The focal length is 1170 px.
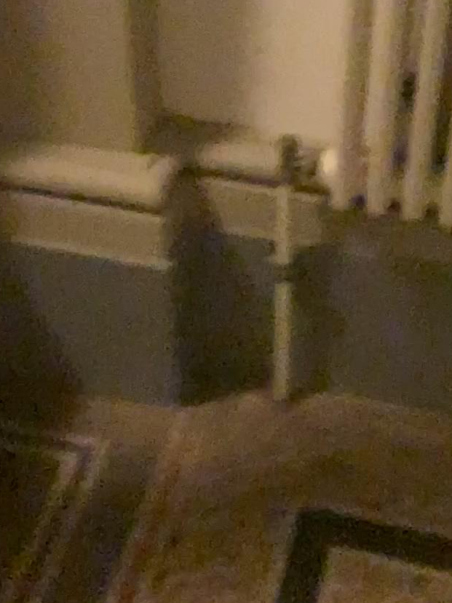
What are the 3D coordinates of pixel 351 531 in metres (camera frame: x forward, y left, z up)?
(1.64, -0.17, -0.32)

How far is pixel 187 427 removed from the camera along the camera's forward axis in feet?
5.83

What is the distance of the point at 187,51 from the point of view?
1.54 m

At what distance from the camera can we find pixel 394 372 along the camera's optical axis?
5.79 ft

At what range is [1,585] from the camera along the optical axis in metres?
1.58

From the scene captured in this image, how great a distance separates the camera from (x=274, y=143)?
1.58 meters

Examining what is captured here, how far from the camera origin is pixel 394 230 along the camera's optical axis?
61.9 inches

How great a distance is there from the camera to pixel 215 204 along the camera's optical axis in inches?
64.8

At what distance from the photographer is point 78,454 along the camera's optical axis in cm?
174

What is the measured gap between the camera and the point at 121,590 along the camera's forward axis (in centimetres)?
157
